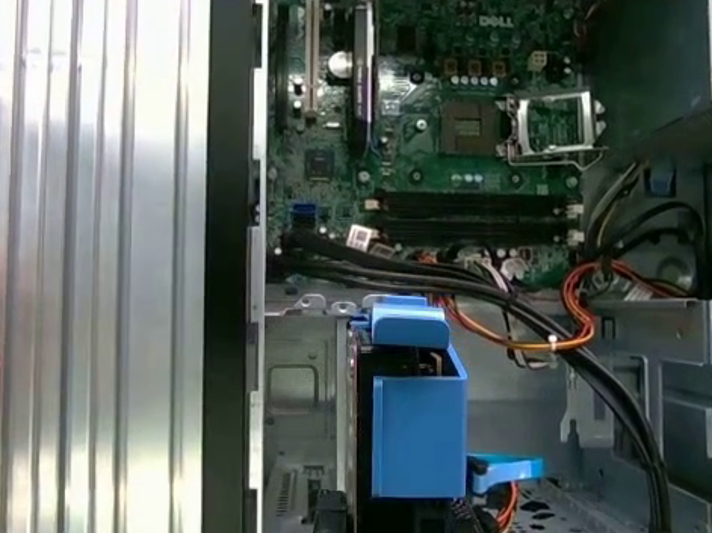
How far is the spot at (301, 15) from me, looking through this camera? Roughly 44.1 cm.
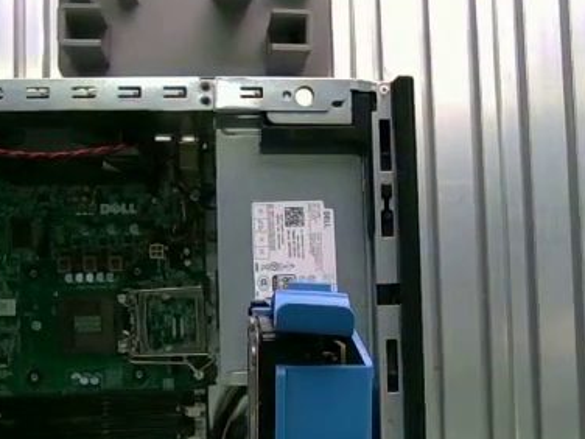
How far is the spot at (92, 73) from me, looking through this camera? Roughly 46.6 cm.
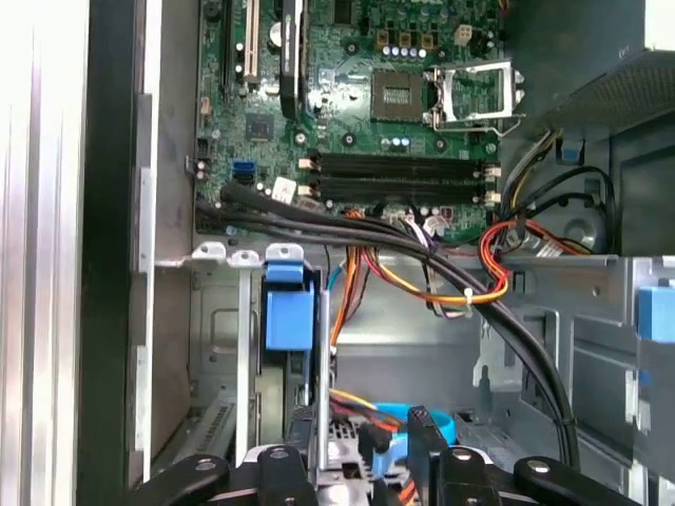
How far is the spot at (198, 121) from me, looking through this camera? Roughly 32.5 cm.
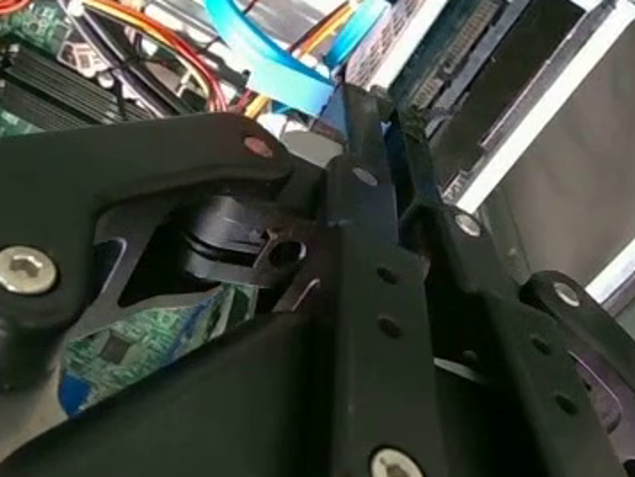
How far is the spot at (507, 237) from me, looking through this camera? Roughly 30.4 cm.
